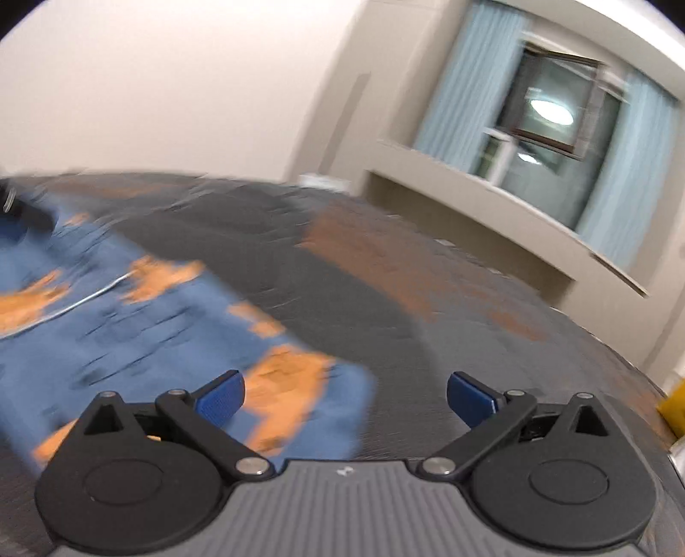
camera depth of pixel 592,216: 1.60 m
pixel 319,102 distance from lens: 1.84 m
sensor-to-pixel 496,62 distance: 1.64 m
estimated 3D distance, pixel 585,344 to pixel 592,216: 1.39 m
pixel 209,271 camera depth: 0.31 m
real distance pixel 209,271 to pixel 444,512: 0.32 m
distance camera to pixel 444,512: 0.05 m
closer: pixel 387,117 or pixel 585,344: Pixel 585,344
